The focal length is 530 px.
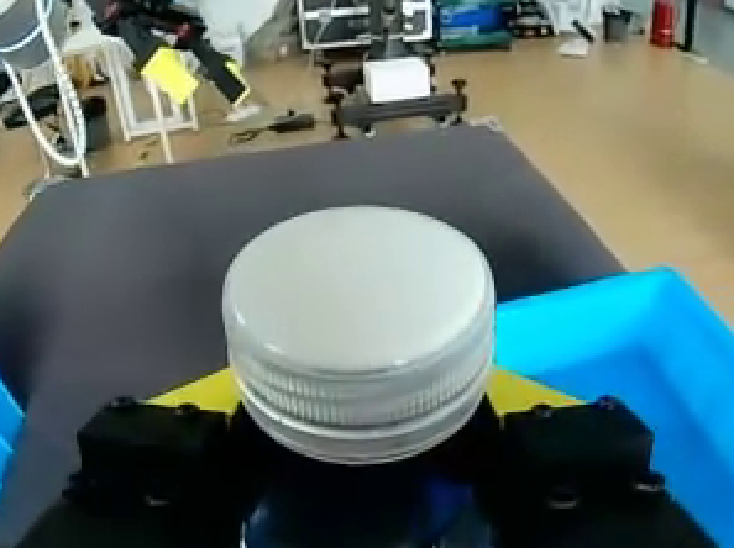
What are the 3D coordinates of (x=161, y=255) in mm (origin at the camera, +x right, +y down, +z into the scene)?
(-215, -14, 521)

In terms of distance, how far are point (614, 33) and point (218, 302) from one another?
4.35m

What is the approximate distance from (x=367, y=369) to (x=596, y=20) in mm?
5070

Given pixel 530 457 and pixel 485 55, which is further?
pixel 485 55

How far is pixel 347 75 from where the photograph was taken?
9.345 ft

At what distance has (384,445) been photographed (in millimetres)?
77

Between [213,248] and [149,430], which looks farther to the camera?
[213,248]

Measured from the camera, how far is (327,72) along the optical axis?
2.93 m

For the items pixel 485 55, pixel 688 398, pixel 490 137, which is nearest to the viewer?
pixel 688 398

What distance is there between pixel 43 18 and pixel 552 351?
1.763 feet

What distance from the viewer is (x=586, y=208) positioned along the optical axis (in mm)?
1906

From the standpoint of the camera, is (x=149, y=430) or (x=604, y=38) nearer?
(x=149, y=430)

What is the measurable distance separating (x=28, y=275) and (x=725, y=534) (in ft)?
2.15

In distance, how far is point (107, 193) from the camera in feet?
2.08

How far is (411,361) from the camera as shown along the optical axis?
0.07 metres

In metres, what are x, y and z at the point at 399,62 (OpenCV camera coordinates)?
(0.153, -1.020, 2.387)

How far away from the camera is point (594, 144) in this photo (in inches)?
91.14

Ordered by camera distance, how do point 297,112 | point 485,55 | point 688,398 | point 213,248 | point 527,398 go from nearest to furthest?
point 527,398, point 688,398, point 213,248, point 297,112, point 485,55

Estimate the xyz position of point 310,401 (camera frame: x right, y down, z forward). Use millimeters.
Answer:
(-8, 18, 74)

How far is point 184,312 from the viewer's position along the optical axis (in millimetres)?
453

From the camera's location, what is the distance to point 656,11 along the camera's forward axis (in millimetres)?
3436

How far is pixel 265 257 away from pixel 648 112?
10.055 feet

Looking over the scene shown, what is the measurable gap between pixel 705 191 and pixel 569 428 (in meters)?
2.33
